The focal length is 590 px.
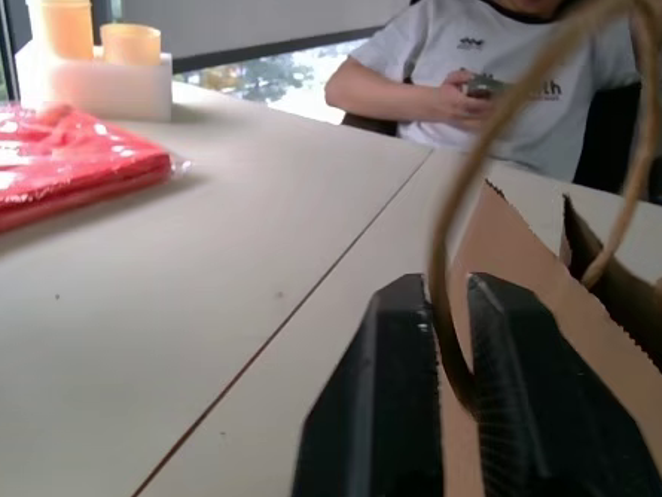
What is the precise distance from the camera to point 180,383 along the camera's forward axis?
30.9cm

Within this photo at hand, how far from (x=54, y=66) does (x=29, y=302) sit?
0.340 m

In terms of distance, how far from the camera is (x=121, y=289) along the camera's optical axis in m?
0.386

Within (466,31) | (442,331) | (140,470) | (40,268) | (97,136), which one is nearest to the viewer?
(442,331)

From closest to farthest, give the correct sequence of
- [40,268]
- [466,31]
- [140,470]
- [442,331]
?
[442,331] → [140,470] → [40,268] → [466,31]

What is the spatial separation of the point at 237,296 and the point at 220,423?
11.7cm

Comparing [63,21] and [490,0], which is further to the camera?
[490,0]

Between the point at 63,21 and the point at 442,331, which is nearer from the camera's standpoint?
the point at 442,331

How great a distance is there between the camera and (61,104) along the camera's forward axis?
60.0 cm

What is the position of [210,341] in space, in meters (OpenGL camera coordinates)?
(-0.069, -0.054, -0.345)

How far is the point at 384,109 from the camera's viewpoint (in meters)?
1.093

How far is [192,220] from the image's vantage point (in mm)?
482

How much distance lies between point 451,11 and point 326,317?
0.830 meters

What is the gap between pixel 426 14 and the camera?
1049mm

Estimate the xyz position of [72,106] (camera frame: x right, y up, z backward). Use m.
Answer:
(-0.260, 0.144, -0.617)

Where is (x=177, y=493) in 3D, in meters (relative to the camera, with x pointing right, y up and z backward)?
(-0.064, -0.103, -0.249)

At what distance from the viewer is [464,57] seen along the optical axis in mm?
997

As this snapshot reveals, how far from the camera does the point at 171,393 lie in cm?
30.1

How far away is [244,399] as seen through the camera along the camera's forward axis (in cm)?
30.4

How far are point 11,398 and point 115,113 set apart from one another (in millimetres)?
411

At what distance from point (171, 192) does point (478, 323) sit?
46.8cm

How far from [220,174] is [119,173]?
10.6 cm

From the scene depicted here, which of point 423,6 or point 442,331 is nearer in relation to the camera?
point 442,331
